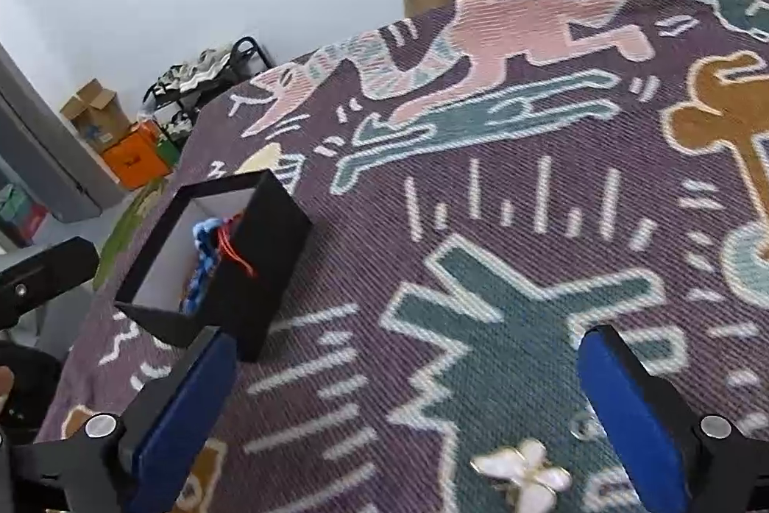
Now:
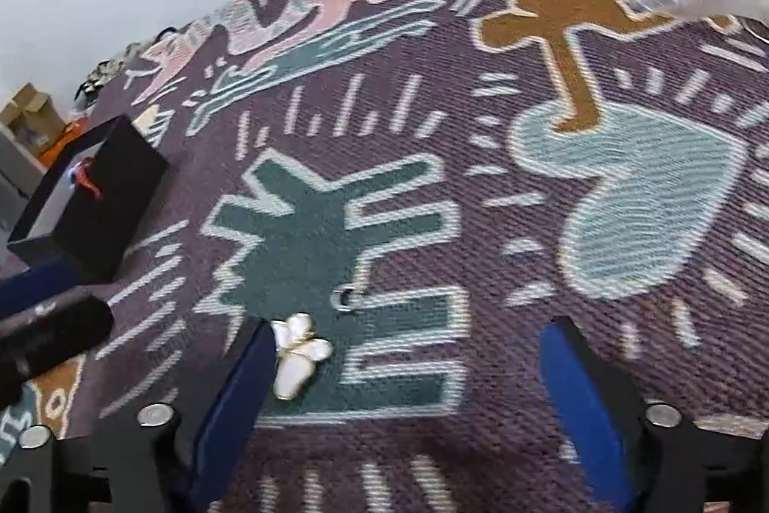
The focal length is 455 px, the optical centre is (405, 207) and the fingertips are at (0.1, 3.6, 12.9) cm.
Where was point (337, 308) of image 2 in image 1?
[574, 436]
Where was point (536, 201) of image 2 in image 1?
[751, 332]
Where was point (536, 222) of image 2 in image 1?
[753, 354]
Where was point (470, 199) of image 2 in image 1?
[694, 326]
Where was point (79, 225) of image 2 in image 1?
[227, 305]
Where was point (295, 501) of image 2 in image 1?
out of view
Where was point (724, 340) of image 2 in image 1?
out of view
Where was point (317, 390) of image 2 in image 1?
out of view
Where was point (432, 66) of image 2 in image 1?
[629, 162]
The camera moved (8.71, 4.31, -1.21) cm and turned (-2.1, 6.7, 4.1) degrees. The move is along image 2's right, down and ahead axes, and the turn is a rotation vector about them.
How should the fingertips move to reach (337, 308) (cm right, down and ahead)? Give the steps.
Same point in image 1: (574, 436)
Lens distortion: too large to triangulate
Depth ≈ 18.9 cm
Right of the camera = (x - centre x) × depth / focal length = (337 - 405) × 18.9 / 455 = -2.8 cm
Down from the camera = (y - centre y) × depth / focal length = (308 - 207) × 18.9 / 455 = 4.2 cm
From the fingertips = (right, down, depth) - fingertips = (-2.8, 4.2, 18.9) - (0.1, 3.6, 12.9) = (-2.9, 0.6, 6.0) cm
Would the fingertips close on that exact spot? no
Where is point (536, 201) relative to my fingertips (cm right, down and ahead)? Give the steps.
Same point in image 1: (751, 332)
Lens distortion: too large to triangulate
Depth ≈ 18.9 cm
Right of the camera ≈ 5.6 cm
Down from the camera ≈ -0.3 cm
From the fingertips = (right, down, depth) - fingertips = (5.6, -0.3, 18.9) - (0.1, 3.6, 12.9) = (5.5, -3.9, 6.0) cm
Would the fingertips close on that exact spot? no
